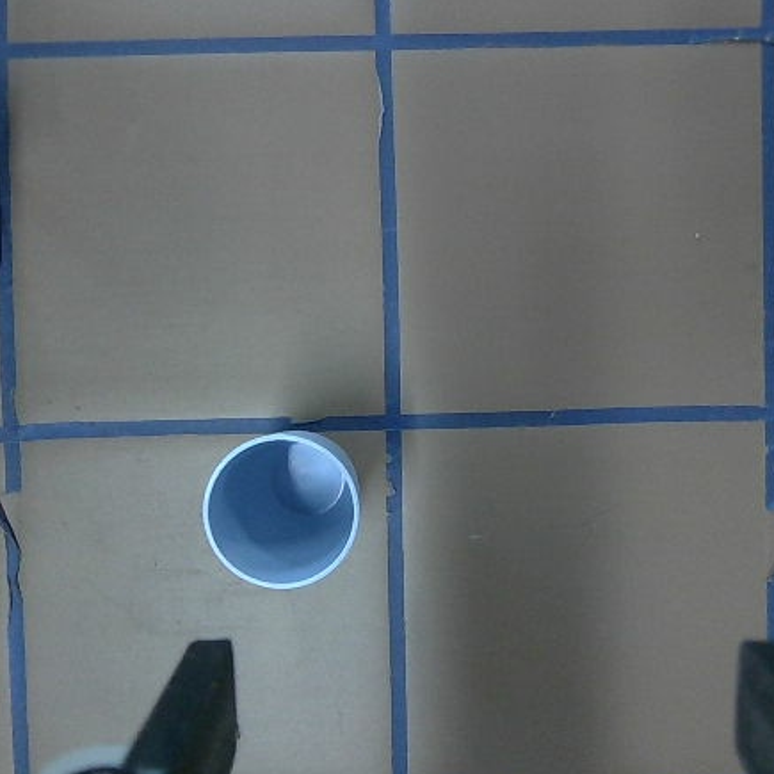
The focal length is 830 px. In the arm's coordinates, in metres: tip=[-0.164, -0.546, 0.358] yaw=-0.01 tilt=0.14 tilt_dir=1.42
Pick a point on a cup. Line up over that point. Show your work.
Cup: pixel (282, 511)
Spot straight below the gripper: (430, 471)
Offset right in the picture ≈ -0.093 m
Offset up in the picture ≈ -0.022 m
Picture right, in the arm's axes = (cos(yaw), sin(yaw)) = (cos(-0.01), sin(-0.01)) = (1.000, -0.010)
Picture up, in the arm's axes = (-sin(yaw), cos(yaw)) = (0.010, 1.000)
Move = offset right * picture right + offset up * picture up = -0.093 * (1.000, -0.010) + (-0.022) * (0.010, 1.000) = (-0.093, -0.021) m
Target = tip + move = (-0.164, -0.546) + (-0.093, -0.021) = (-0.257, -0.567) m
Length of the move = sqrt((-0.093)^2 + (-0.021)^2) = 0.095 m
Lined up already (within 0.02 m)? 0.095 >= 0.02, so no
